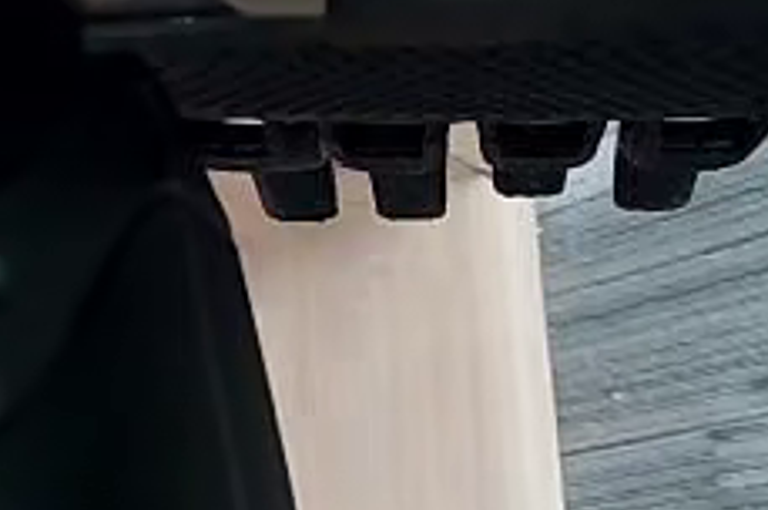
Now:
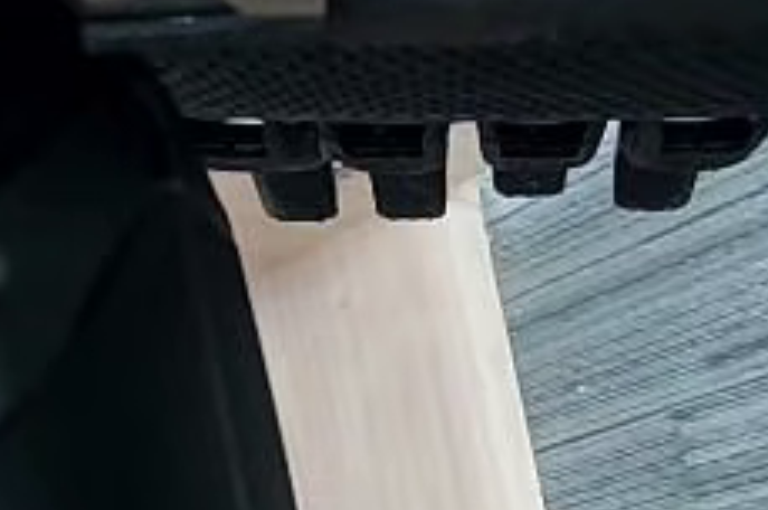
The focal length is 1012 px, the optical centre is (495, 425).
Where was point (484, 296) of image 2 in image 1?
[527, 289]
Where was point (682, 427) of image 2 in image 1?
[718, 448]
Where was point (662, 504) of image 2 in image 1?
out of view
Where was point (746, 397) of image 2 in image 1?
out of view
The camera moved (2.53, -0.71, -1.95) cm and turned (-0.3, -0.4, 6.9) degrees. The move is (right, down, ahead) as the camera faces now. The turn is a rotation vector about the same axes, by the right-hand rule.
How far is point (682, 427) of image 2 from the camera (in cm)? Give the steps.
Same point in image 1: (718, 448)
Lens distortion: small
Without the rotation = (718, 448) rotated by (0.3, 0.4, -6.9) degrees = (726, 415)
Disparity in x = 726 − 682 = 44 px
Pixels from centre = 726 − 495 = 231 px
Depth = (focal length × move right − pixels from centre × move ahead) ÷ disparity = (1012 × 2.53 − 231 × (-1.95)) ÷ 44 = (2560.36 − (-450.45)) ÷ 44 = 3010.81 ÷ 44 = 68.4 cm
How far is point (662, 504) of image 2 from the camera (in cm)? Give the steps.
Same point in image 1: out of view, so can't triangulate
Depth by eye ≈ 68.1 cm
